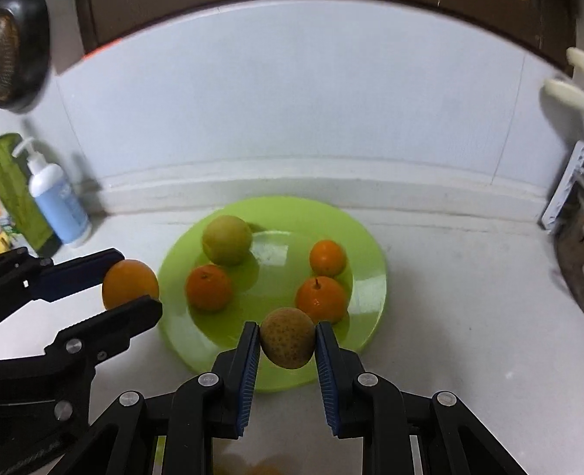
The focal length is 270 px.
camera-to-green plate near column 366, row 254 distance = 25.3 cm.
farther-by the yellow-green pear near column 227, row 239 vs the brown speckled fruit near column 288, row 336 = 13.4 cm.
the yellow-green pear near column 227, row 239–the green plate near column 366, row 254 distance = 13.3 cm.
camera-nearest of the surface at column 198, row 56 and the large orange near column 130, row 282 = The large orange near column 130, row 282.
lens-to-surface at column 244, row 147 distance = 30.4 cm.
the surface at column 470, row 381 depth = 16.8 cm.
